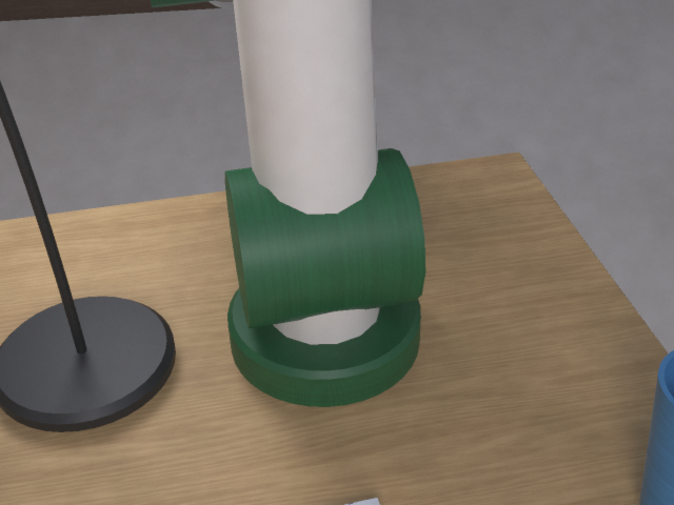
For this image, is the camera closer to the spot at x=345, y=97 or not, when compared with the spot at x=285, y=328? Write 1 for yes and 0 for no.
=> 1
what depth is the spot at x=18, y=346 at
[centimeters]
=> Close to 64.1 centimetres.
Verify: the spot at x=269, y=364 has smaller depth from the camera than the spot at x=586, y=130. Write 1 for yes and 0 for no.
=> 1
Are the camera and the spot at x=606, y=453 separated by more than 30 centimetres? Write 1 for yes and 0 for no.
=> 1
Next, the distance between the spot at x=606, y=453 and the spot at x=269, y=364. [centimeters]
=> Approximately 22.9 centimetres.
